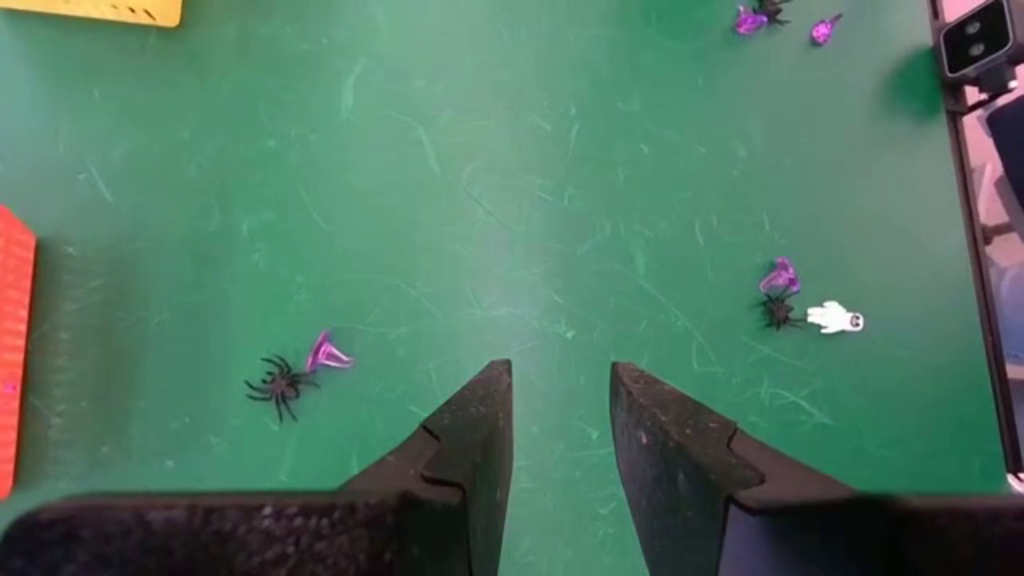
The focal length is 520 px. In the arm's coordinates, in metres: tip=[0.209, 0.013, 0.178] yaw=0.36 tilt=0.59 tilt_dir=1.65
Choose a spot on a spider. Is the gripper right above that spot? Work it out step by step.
Spider: pixel (279, 391)
Spot straight below the gripper: (475, 398)
Gap right in the image ≈ -0.102 m
Gap up in the image ≈ 0.003 m
Image right, in the arm's axes = (cos(yaw), sin(yaw)) = (cos(0.36), sin(0.36)) = (0.936, 0.352)
Image up, in the arm's axes = (-sin(yaw), cos(yaw)) = (-0.352, 0.936)
Move = gap right × image right + gap up × image up = -0.102 × (0.936, 0.352) + 0.003 × (-0.352, 0.936) = (-0.097, -0.033) m
Target = tip + move = (0.209, 0.013) + (-0.097, -0.033) = (0.112, -0.020) m
Distance to move = √((-0.097)² + (-0.033)²) = 0.102 m
Lined up (within 0.02 m)? 0.102 ≥ 0.02, so no
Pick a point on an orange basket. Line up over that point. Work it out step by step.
Orange basket: pixel (16, 234)
Spot straight below the gripper: (475, 398)
Gap right in the image ≈ -0.217 m
Gap up in the image ≈ 0.072 m
Image right, in the arm's axes = (cos(yaw), sin(yaw)) = (cos(0.36), sin(0.36)) = (0.936, 0.352)
Image up, in the arm's axes = (-sin(yaw), cos(yaw)) = (-0.352, 0.936)
Move = gap right × image right + gap up × image up = -0.217 × (0.936, 0.352) + 0.072 × (-0.352, 0.936) = (-0.228, -0.009) m
Target = tip + move = (0.209, 0.013) + (-0.228, -0.009) = (-0.019, 0.004) m
Distance to move = √((-0.228)² + (-0.009)²) = 0.228 m
Lined up already (within 0.02 m)? 0.228 ≥ 0.02, so no
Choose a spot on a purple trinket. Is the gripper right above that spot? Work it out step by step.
Purple trinket: pixel (823, 29)
Spot straight below the gripper: (475, 398)
Gap right in the image ≈ 0.254 m
Gap up in the image ≈ 0.270 m
Image right, in the arm's axes = (cos(yaw), sin(yaw)) = (cos(0.36), sin(0.36)) = (0.936, 0.352)
Image up, in the arm's axes = (-sin(yaw), cos(yaw)) = (-0.352, 0.936)
Move = gap right × image right + gap up × image up = 0.254 × (0.936, 0.352) + 0.270 × (-0.352, 0.936) = (0.143, 0.342) m
Target = tip + move = (0.209, 0.013) + (0.143, 0.342) = (0.352, 0.355) m
Distance to move = √(0.143² + 0.342²) = 0.371 m
Lined up (within 0.02 m)? 0.371 ≥ 0.02, so no
